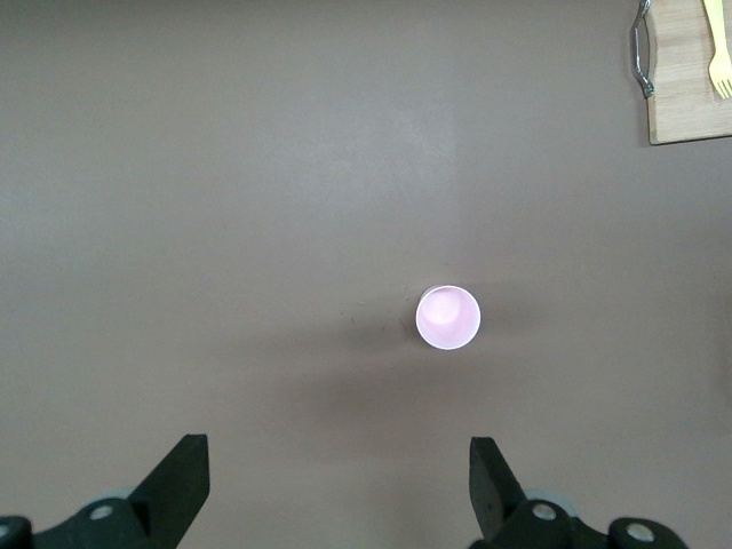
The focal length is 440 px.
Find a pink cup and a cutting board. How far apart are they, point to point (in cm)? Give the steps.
Pink cup: at (448, 313), depth ≈ 59.3 cm
Cutting board: at (687, 111), depth ≈ 55.4 cm
Gap in the image plane ≈ 39.3 cm
Depth gap = 59.3 - 55.4 = 3.9 cm
Total distance = √(gap in the image plane² + depth gap²) = √(39.3² + 3.9²) = 39.5 cm
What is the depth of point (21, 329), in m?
0.622
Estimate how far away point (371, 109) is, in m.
0.572
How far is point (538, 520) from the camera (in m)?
0.100
